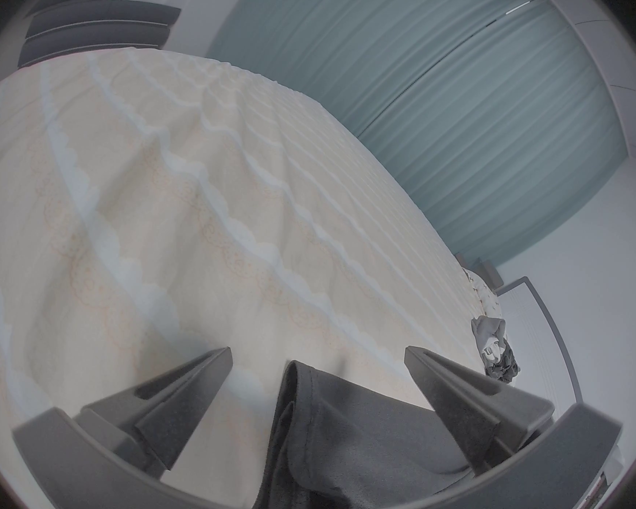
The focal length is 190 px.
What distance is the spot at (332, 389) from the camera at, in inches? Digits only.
3.7
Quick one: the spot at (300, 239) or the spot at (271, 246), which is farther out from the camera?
spot at (300, 239)
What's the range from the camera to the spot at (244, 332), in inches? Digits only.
3.7
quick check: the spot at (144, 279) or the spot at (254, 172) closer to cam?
spot at (144, 279)
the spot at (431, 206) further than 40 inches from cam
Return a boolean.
true
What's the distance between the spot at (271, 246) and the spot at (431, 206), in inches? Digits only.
62.6
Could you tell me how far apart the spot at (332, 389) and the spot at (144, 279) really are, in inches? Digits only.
4.4
